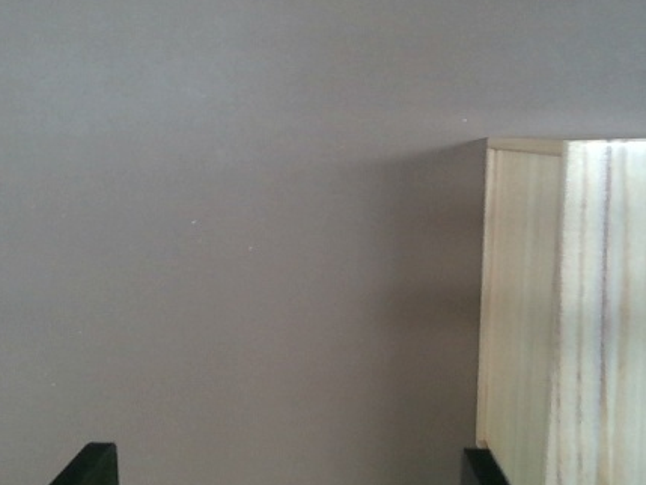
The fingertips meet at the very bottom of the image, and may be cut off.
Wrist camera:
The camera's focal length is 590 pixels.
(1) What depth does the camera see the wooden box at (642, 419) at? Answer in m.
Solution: 0.435 m
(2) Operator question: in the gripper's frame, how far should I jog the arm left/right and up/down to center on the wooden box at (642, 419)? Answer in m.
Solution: right 0.246 m / down 0.080 m
